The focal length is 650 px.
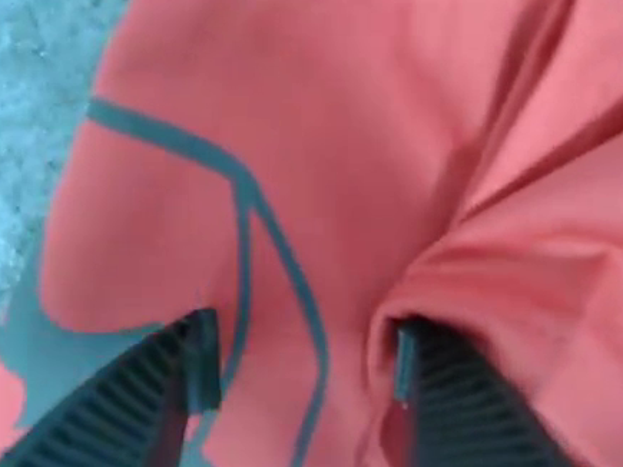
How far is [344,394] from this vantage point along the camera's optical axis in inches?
4.88

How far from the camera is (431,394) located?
101 mm

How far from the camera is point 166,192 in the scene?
0.107m

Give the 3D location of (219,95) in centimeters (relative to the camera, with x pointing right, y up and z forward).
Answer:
(-1.5, 2.2, 10.3)

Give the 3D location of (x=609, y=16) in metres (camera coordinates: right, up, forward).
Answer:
(0.041, 0.030, 0.094)

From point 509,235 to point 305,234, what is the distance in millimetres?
33

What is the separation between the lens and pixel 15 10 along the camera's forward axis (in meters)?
0.112

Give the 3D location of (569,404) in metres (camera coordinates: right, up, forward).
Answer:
(0.039, -0.026, 0.102)

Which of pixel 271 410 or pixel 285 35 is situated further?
pixel 271 410

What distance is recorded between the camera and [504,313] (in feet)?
0.346

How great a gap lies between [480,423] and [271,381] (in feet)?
0.137

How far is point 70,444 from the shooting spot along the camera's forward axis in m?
0.090

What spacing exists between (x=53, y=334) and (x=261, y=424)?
1.69 inches

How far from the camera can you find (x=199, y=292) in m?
0.115

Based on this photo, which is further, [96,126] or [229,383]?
[229,383]

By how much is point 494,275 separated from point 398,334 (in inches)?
0.79

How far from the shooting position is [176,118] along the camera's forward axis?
10.3 centimetres

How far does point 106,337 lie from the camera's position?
11.5 cm

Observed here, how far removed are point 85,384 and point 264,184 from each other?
0.143 feet

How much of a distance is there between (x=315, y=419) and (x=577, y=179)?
0.064 m

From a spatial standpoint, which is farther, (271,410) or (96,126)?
(271,410)
